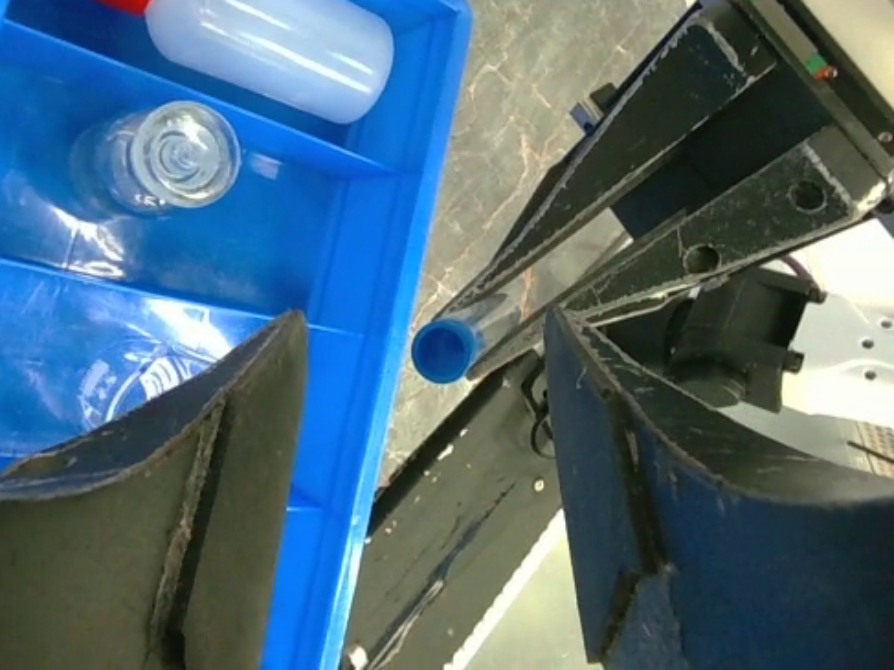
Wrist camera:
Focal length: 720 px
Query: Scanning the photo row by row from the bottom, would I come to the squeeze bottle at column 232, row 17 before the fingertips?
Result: No.
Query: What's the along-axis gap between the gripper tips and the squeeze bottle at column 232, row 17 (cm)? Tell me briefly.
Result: 18.7 centimetres ahead.
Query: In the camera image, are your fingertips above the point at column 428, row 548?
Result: Yes.
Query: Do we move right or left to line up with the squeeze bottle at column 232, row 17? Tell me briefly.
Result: Should be left.
